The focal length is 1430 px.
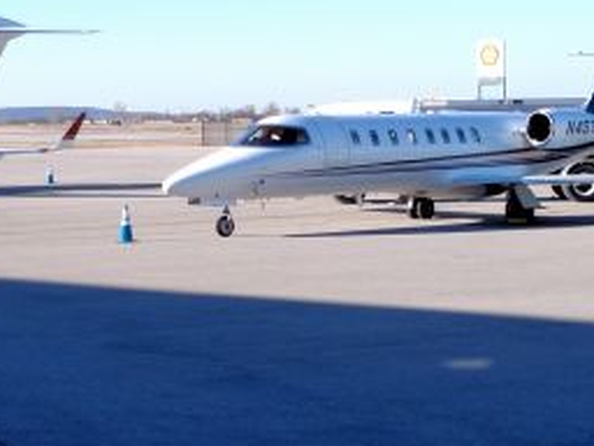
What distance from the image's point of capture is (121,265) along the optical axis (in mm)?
17610

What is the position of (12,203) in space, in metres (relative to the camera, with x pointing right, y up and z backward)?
(-6.26, 0.43, -31.21)

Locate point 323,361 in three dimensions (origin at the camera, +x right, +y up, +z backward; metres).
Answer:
(0.20, -1.03, -10.84)

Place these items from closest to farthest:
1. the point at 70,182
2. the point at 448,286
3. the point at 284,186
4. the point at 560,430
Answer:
the point at 560,430 < the point at 448,286 < the point at 284,186 < the point at 70,182

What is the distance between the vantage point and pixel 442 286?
15.4m

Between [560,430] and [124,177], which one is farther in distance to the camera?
[124,177]

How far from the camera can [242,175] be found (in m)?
21.9

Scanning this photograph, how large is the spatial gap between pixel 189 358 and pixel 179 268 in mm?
6480

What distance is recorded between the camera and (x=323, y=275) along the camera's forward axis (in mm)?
16539

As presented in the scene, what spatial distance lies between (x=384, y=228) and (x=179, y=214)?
4.91m

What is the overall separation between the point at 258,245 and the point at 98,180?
69.9 ft

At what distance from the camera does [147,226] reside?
24.3 meters

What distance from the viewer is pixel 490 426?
8646 mm

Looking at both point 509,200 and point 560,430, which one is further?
point 509,200

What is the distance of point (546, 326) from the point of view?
12.6m

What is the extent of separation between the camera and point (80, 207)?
29.3m

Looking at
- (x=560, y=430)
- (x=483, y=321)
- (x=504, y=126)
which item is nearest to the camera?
(x=560, y=430)

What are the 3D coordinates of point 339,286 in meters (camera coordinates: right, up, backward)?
(0.45, -0.68, -15.46)

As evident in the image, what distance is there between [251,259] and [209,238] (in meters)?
3.44

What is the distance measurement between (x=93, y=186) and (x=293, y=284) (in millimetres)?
22445

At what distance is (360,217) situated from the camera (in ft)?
86.5

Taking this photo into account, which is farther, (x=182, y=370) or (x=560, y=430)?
(x=182, y=370)

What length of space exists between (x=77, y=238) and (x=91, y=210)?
6444 millimetres
